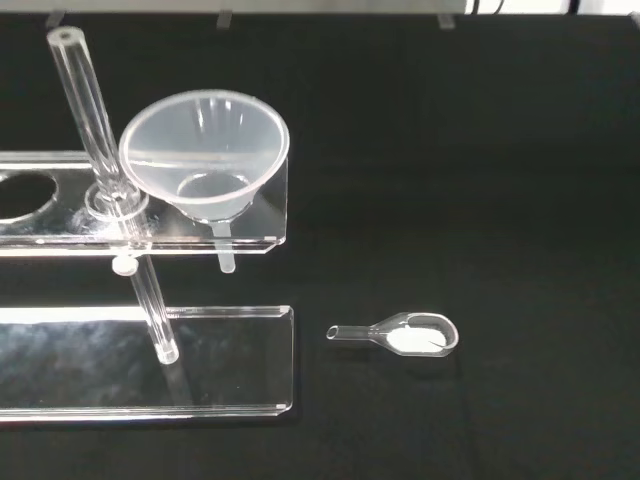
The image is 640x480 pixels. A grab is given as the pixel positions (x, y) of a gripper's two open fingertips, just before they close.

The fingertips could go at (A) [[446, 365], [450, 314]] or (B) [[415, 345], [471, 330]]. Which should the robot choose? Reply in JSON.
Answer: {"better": "A", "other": "slips"}

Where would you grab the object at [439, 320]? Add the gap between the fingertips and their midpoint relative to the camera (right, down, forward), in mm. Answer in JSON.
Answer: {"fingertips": [[380, 305], [472, 364]], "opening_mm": 89, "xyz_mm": [85, 77, 509]}

